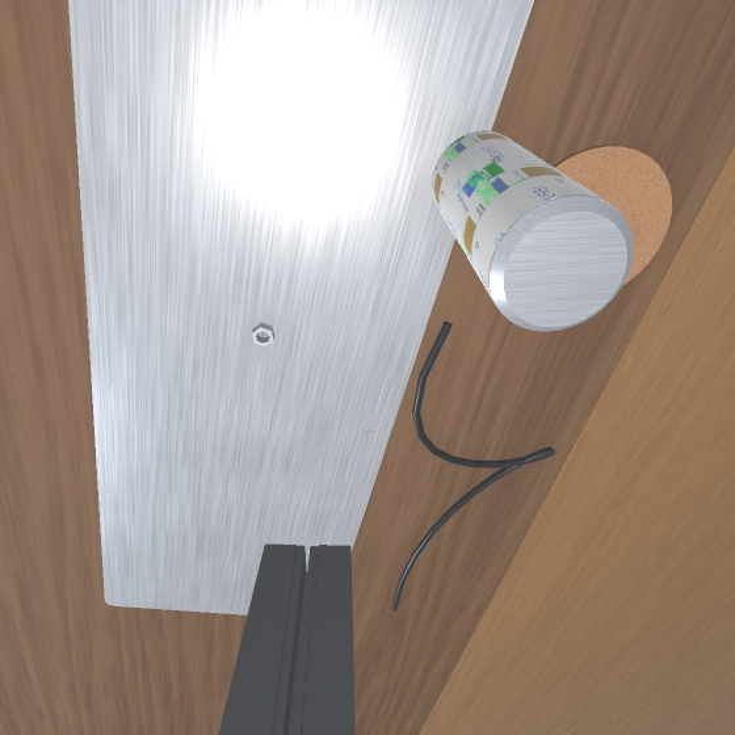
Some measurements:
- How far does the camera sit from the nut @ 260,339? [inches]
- 13.6 in
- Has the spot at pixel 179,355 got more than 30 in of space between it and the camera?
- No
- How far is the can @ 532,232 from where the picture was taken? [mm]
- 181 mm
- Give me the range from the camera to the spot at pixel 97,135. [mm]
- 276 mm
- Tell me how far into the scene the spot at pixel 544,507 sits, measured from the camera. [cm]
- 148.1 cm
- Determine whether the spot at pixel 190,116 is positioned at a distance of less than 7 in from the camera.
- No
